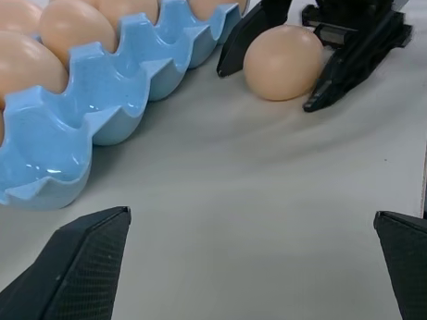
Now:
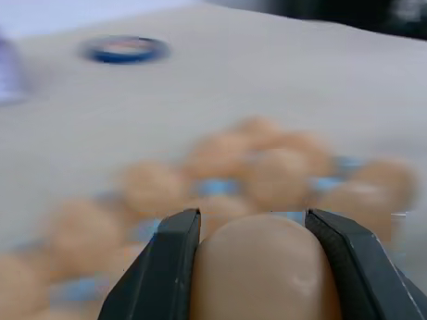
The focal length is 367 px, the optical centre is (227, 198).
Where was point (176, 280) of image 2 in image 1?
on the gripper
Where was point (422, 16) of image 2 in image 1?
out of view
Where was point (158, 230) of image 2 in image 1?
on the gripper
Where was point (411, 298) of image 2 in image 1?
on the gripper
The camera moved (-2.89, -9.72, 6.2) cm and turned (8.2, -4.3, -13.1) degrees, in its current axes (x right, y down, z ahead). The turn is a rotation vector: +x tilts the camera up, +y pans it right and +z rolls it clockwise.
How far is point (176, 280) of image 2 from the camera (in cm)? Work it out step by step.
In image 1: it moves with the camera, so can't triangulate
Estimated depth ≈ 6.5 cm
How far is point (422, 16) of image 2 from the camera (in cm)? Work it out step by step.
In image 1: out of view, so can't triangulate
Estimated depth ≈ 85.2 cm
